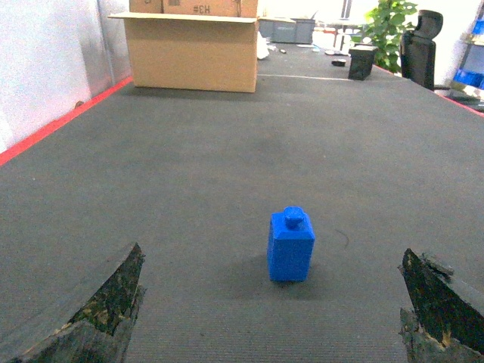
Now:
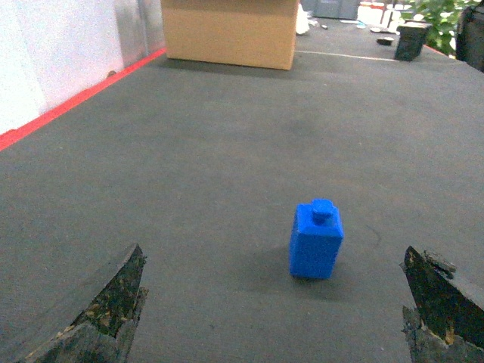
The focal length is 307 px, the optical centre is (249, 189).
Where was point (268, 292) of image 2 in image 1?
[251, 297]
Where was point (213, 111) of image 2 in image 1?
[184, 135]
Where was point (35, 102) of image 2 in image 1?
[1, 135]
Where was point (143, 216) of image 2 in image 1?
[124, 238]
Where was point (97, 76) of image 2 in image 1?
[65, 106]
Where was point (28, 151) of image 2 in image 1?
out of view
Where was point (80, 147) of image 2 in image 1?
[54, 177]
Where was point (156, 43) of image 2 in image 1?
[122, 72]
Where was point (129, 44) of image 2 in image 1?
[95, 75]
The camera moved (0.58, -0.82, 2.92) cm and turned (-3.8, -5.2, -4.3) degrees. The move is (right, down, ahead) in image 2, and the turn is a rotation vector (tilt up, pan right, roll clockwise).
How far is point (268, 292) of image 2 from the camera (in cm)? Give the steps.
In image 1: (251, 297)
Lens distortion: small
Corrected for the turn = (251, 297) rotated by (3.8, 5.2, 4.3) degrees = (271, 276)
Parallax in y = 276 − 292 = -16 px
Pixels from centre = 276 − 189 = 87 px
Depth = (focal length × move down − pixels from centre × move ahead) / parallax = (307 × (-0.82) − 87 × 2.92) / (-16) = (-251.74 − 254.04) / (-16) = -505.78 / (-16) = 31.6 cm
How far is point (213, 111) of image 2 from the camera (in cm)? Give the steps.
In image 1: (184, 135)
Lens distortion: small
Corrected for the turn = (184, 135) rotated by (3.8, 5.2, 4.3) degrees = (217, 111)
Parallax in x = 217 − 213 = 4 px, too small to triangulate
Estimated depth ≈ 72.9 cm
